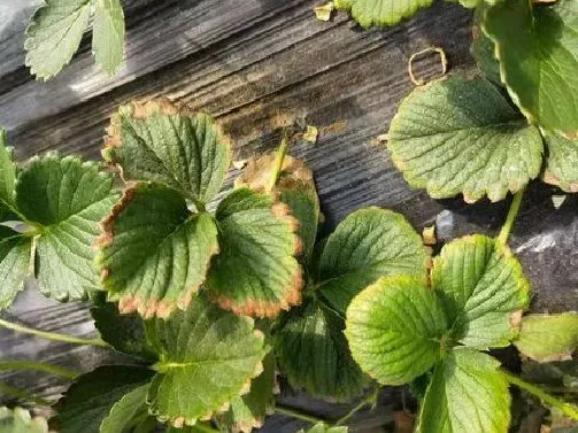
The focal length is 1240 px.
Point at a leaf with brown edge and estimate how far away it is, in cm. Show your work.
Pixel: (154, 250)
Edges: (144, 316), (164, 186)
Span in pixels = √((164 − 144)² + (316 − 186)²) = 132 px
True span ≈ 5.4 cm
Depth = focal length × true span ÷ span in pixels = 1240 × 5.4 ÷ 132 = 50.7 cm
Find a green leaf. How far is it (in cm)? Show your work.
Pixel: (464, 141)
Edges: (392, 122), (541, 161)
Span in pixels = √((541 − 392)² + (161 − 122)²) = 154 px
True span ≈ 6.6 cm
Depth = focal length × true span ÷ span in pixels = 1240 × 6.6 ÷ 154 = 53.1 cm
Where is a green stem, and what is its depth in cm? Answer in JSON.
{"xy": [52, 334], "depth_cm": 64.7}
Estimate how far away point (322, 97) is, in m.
0.559
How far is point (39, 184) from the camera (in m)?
0.543
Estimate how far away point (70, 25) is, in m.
0.565
